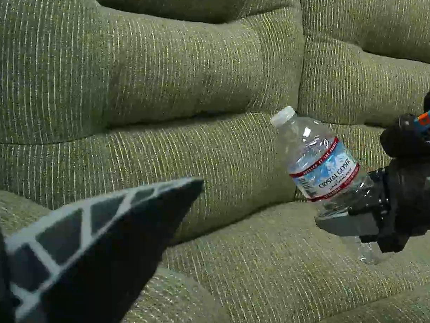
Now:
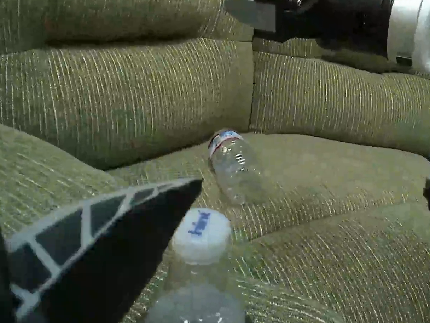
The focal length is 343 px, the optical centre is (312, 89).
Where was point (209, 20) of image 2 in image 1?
[258, 95]
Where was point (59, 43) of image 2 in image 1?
[118, 127]
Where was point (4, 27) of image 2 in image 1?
[66, 117]
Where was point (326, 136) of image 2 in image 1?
hidden
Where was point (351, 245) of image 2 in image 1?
out of view
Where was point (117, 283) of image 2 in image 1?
on the gripper
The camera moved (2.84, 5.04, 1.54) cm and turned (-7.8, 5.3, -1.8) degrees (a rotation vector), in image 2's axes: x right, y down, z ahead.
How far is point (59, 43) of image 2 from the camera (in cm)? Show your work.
Match in image 1: (118, 127)
Lens distortion: too large to triangulate
Depth ~ 50.5 cm
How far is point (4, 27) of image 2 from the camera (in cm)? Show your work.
Match in image 1: (66, 117)
Lens distortion: too large to triangulate
Depth ~ 40.0 cm
